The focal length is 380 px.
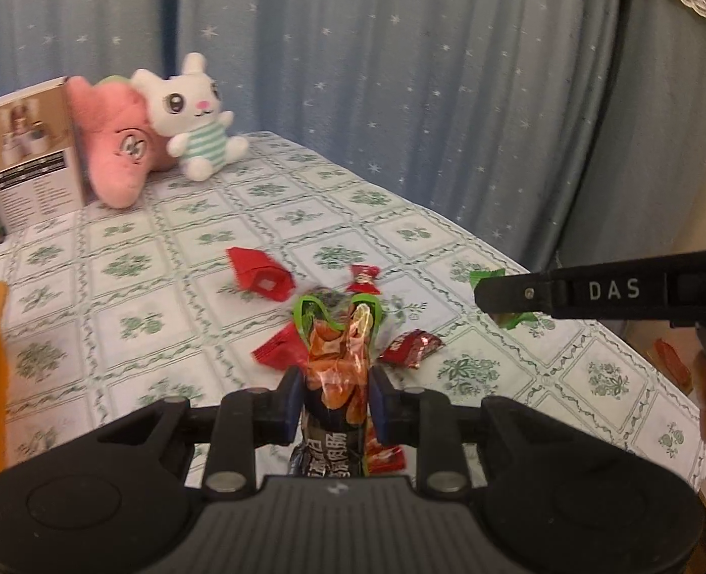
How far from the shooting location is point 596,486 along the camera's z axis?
0.168 feet

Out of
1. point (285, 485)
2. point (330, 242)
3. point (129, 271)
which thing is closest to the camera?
point (285, 485)

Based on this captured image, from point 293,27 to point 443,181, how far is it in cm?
62.0

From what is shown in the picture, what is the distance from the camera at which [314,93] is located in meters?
0.78

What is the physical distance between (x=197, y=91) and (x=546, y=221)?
1.16m

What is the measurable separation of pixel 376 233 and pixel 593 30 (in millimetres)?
1041

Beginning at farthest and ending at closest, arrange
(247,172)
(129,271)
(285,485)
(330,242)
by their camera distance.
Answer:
(247,172), (330,242), (129,271), (285,485)

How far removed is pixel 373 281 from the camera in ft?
1.14

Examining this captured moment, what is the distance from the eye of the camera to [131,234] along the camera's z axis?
38.3 centimetres

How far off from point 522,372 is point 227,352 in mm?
234

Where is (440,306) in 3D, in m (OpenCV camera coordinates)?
(0.080, 0.018, 0.341)

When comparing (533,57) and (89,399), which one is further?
(533,57)

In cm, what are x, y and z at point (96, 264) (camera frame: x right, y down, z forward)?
(-27.1, -2.4, 33.4)

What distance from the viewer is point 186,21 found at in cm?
51.4

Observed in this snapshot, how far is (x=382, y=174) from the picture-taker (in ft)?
3.13

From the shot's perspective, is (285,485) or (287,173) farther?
(287,173)

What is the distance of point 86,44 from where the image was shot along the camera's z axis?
0.48m

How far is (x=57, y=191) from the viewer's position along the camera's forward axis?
1.289ft

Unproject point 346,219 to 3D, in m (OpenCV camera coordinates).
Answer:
(-0.007, -0.081, 0.447)

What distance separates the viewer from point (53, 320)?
0.872ft

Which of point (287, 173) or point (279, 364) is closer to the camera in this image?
point (279, 364)

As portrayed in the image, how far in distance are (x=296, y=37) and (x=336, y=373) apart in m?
0.79

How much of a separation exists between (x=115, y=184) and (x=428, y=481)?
1.608ft
